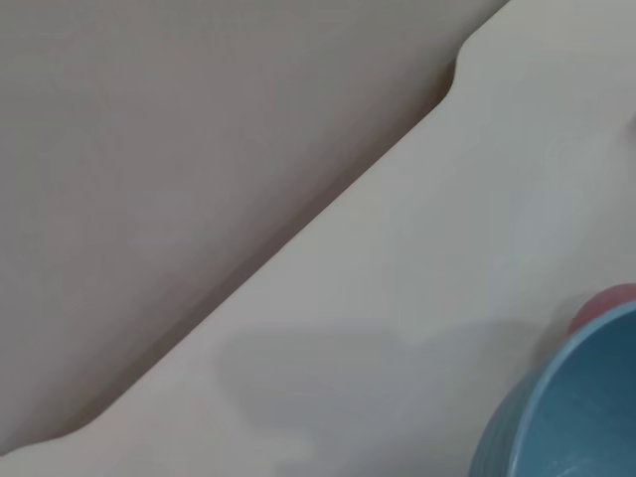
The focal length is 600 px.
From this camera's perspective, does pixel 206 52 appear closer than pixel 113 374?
Yes

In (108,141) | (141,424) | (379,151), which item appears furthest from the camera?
(379,151)

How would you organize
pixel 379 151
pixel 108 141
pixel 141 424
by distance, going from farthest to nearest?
pixel 379 151 > pixel 141 424 > pixel 108 141

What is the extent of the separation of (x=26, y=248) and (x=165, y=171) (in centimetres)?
7.7

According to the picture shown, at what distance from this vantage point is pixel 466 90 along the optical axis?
17.23 inches

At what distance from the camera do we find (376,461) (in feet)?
1.033

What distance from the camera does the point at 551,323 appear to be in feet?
1.113

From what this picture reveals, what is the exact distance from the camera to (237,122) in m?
0.335

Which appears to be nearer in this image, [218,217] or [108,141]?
[108,141]

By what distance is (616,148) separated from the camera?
1.291 feet

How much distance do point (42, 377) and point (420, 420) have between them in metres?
0.208

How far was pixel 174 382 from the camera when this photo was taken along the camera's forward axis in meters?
0.355

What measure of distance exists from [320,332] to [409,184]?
0.119 meters

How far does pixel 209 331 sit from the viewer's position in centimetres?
36.8

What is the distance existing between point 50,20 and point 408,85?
11.09 inches

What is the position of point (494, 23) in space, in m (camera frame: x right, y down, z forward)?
(0.140, -0.167, 0.469)

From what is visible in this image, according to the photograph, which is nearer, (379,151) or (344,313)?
(344,313)

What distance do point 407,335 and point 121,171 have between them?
0.180 metres

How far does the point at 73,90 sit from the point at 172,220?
10.6cm

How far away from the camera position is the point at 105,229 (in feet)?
1.012

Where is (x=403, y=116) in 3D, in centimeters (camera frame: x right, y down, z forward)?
(7.1, -9.6, 46.8)

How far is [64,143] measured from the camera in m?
0.262

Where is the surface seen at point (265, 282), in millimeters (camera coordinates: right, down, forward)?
(-29, 26, 380)
